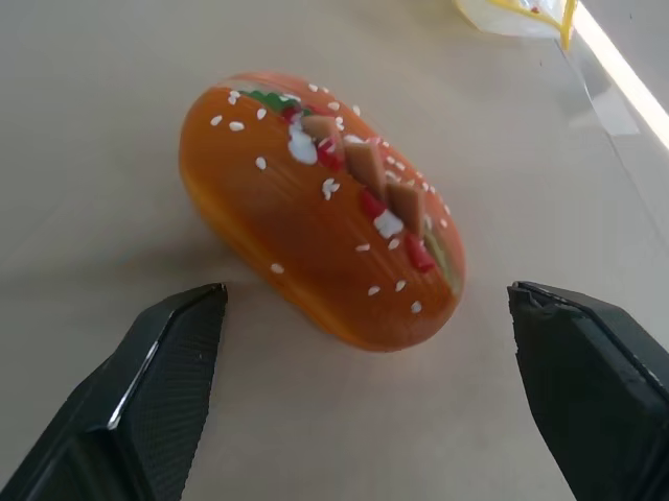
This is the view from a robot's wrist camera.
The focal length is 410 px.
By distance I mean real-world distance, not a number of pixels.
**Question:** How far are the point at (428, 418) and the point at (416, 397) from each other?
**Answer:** Just about 0.6 cm.

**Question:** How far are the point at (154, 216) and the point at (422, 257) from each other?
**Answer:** Just about 6.7 cm.

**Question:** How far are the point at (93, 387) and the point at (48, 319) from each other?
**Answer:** Just about 3.9 cm.

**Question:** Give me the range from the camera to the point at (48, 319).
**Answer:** 8.9 cm or so.

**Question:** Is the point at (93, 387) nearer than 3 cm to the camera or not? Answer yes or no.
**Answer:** no

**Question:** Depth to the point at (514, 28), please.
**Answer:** Somewhere near 20.9 cm.

